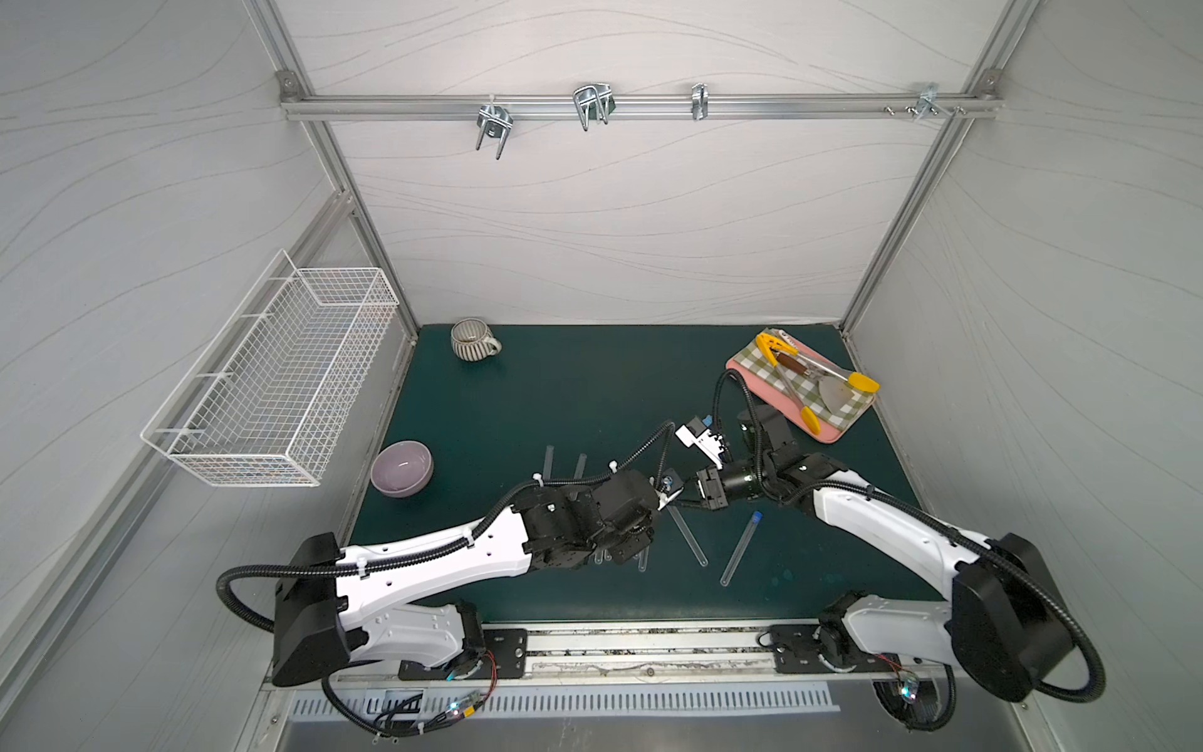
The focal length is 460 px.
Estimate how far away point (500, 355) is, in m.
1.15
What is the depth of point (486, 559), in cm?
46.6
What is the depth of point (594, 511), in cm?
54.7
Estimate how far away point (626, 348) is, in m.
1.17
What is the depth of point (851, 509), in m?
0.55
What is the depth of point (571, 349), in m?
1.15
